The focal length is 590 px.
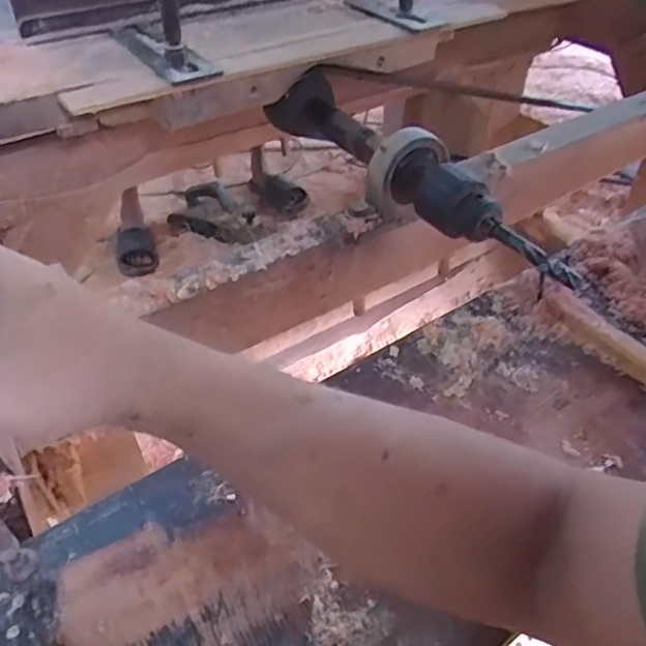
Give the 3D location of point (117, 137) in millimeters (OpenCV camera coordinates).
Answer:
(-290, -262, 833)

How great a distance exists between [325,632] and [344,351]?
1.065 metres

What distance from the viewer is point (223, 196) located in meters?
1.679

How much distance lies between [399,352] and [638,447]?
7.81 inches

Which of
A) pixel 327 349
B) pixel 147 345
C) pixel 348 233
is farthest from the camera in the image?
pixel 327 349

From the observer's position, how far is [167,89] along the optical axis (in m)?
0.652

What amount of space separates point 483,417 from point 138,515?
0.270 metres

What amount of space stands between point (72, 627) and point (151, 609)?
1.86 inches

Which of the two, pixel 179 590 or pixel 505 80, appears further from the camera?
pixel 505 80

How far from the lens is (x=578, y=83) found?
2.308 metres

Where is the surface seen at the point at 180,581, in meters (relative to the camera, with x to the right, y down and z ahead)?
(-0.092, 0.166, 0.379)

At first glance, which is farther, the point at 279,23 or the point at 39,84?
the point at 279,23

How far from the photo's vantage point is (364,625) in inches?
14.10

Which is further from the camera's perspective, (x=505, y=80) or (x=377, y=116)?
(x=377, y=116)

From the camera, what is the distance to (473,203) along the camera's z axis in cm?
57.8

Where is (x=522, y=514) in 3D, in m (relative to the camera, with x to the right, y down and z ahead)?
(0.100, 0.096, 0.296)

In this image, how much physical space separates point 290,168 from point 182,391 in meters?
1.905

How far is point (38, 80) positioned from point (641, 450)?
70.7 cm

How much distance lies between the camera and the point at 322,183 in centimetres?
183.5

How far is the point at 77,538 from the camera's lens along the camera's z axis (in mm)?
399

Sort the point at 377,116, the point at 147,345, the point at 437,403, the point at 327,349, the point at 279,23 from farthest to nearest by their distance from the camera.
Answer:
the point at 377,116 > the point at 327,349 > the point at 279,23 > the point at 437,403 > the point at 147,345

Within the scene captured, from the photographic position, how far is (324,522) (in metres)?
0.290

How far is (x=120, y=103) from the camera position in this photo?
0.634m
